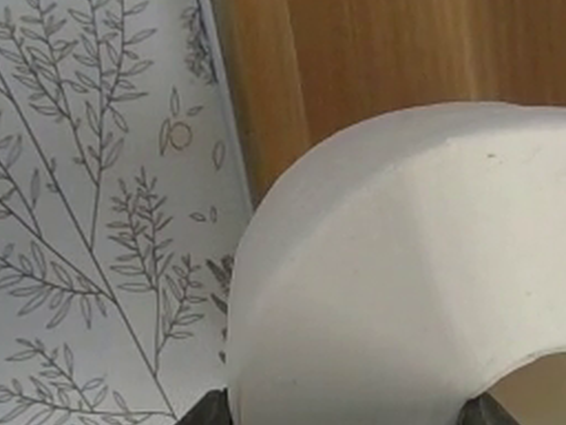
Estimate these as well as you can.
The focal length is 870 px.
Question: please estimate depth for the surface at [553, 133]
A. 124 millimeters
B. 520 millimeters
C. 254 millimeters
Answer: A

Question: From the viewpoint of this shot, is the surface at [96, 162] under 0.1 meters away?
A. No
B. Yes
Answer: A

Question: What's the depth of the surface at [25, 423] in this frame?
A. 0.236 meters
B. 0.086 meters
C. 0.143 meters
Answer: A

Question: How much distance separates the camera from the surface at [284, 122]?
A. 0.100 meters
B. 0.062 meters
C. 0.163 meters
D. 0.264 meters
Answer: D

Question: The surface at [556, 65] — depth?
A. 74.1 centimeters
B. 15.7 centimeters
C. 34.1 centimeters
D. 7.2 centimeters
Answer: C

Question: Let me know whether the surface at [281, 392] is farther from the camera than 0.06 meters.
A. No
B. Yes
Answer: B

